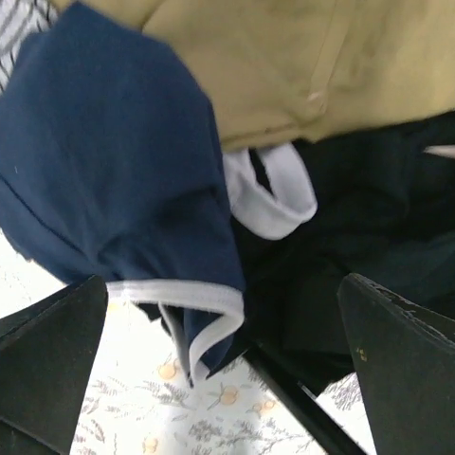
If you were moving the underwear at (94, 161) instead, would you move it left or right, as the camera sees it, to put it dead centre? Right
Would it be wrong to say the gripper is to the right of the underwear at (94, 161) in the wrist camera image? No
